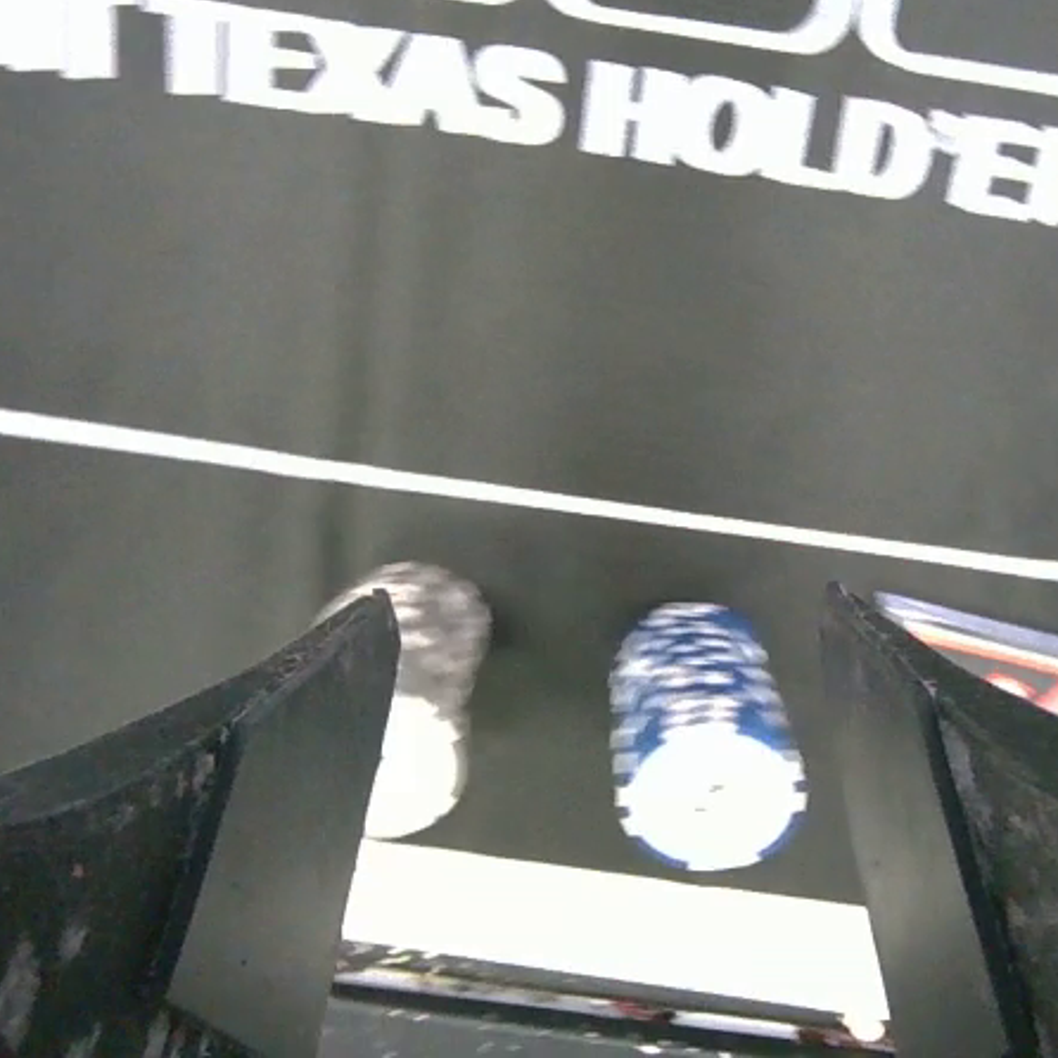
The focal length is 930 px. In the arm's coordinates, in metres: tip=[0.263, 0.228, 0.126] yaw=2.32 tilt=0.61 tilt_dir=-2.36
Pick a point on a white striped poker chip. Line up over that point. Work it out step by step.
White striped poker chip: at (715, 798)
Going straight down, the gripper lands at: (631, 457)
Error right in the image ~ 0.021 m
Error up in the image ~ -0.066 m
Image right, in the arm's axes = (cos(yaw), sin(yaw)) = (cos(2.32), sin(2.32)) = (-0.681, 0.732)
Image up, in the arm's axes = (-sin(yaw), cos(yaw)) = (-0.732, -0.681)
Move = error right * image right + error up * image up = 0.021 * (-0.681, 0.732) + (-0.066) * (-0.732, -0.681) = (0.034, 0.060) m
Goal = tip + move = (0.263, 0.228) + (0.034, 0.060) = (0.297, 0.288) m
Distance to move = sqrt(0.034**2 + 0.060**2) = 0.069 m
Lined up already (within 0.02 m)? 0.069 >= 0.02, so no
